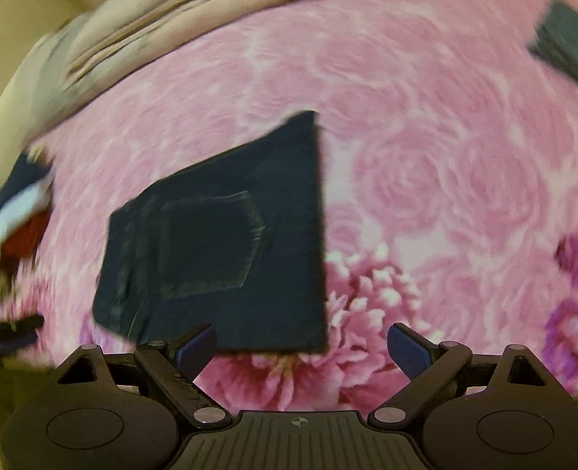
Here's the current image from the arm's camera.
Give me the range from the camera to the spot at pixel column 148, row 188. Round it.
15 in.
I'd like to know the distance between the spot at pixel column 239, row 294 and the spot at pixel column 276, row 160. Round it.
6 in.
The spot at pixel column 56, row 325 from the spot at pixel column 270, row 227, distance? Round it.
19 in.
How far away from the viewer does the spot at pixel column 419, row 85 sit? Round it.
13 in.
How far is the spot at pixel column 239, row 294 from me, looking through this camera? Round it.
12 in.
